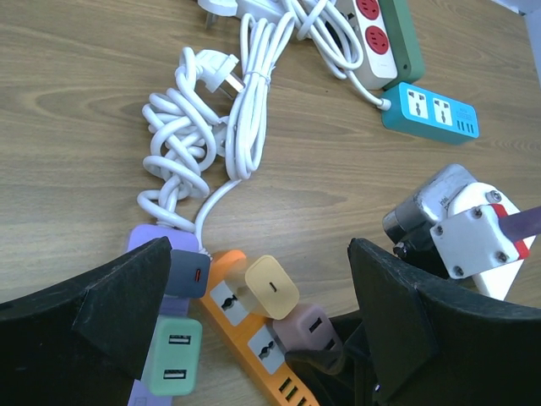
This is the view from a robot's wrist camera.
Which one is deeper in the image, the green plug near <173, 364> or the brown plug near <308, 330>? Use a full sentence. Between the brown plug near <308, 330> and the green plug near <173, 364>, the one lying at greater depth is the brown plug.
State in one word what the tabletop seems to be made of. Wood
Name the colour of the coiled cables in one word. White
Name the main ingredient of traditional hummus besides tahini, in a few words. Chickpeas
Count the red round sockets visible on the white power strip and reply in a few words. Two red sockets
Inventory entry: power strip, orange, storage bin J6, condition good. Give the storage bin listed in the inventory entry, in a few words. Bin J6
